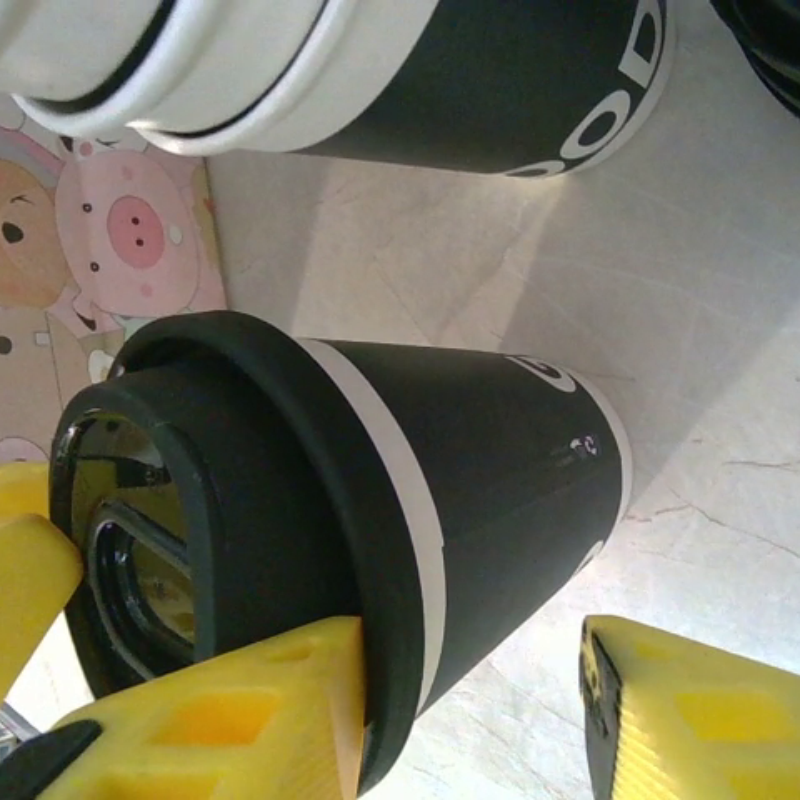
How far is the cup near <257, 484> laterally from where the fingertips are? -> My estimate is 29mm to the left.
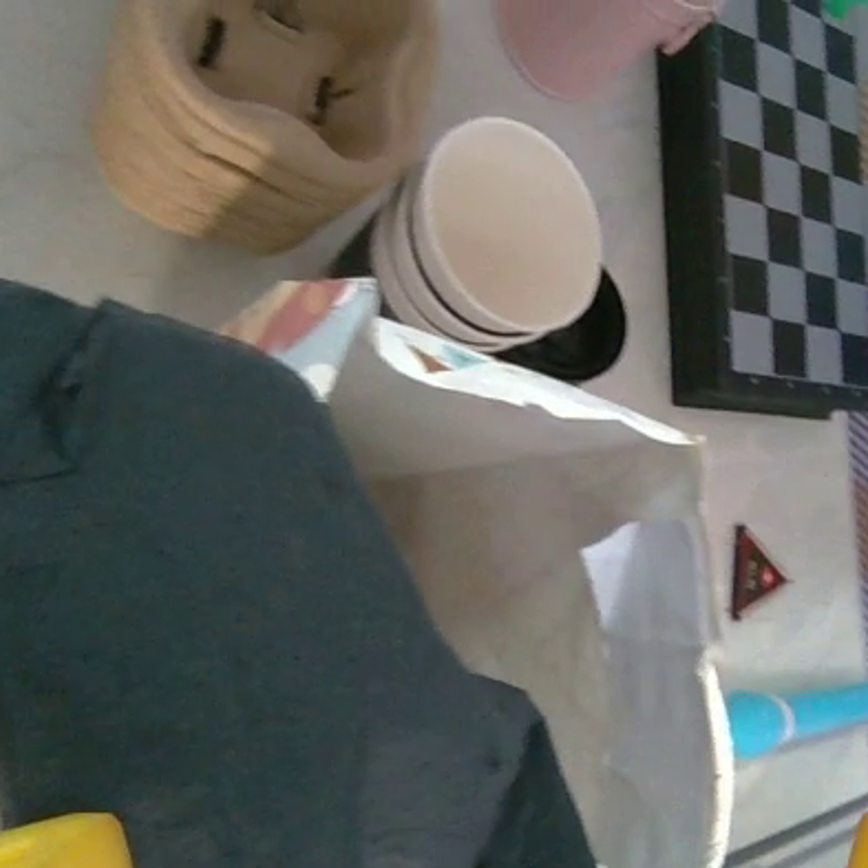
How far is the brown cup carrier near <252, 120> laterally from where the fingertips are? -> My estimate is 80mm to the left.
